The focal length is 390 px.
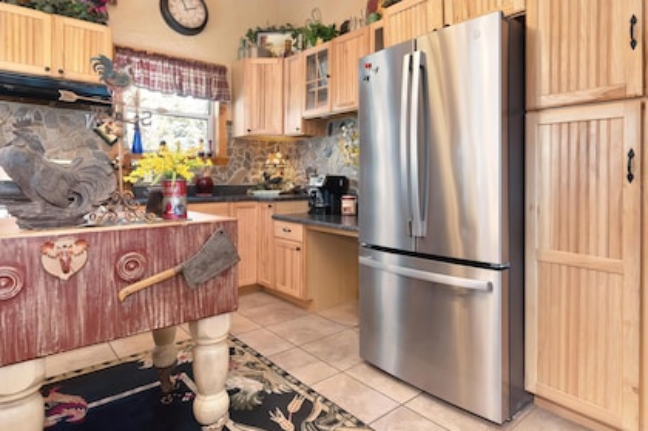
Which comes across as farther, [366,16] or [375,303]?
[366,16]

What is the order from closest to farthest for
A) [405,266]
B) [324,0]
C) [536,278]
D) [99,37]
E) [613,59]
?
[613,59] → [536,278] → [405,266] → [99,37] → [324,0]

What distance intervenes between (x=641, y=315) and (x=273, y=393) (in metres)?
1.78

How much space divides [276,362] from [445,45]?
2.11m

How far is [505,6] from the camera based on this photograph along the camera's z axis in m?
1.80

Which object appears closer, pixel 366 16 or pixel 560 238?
pixel 560 238

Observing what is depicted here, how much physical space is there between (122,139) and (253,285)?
8.69 feet

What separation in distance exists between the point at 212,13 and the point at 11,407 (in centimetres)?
407

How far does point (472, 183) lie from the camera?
1.77 metres

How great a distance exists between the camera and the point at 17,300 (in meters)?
1.22

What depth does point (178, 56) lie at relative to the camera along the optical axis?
4029 millimetres

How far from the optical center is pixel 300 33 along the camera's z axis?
3.95m

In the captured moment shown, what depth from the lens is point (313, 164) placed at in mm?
4250

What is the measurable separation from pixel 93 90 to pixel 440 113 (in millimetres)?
2950

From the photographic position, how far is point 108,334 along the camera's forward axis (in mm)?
1393

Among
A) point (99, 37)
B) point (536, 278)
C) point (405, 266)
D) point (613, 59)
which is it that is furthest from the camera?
point (99, 37)

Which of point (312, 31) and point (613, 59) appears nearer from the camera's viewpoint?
point (613, 59)

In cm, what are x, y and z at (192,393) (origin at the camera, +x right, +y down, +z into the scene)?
(-68, 93, 223)

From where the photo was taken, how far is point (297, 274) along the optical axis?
344 centimetres

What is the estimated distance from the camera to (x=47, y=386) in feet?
7.68

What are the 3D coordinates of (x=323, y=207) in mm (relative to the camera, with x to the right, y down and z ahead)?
(16, -88, 3598)

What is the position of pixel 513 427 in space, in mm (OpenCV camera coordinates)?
(888, 969, 1823)

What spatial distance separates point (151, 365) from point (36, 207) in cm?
156
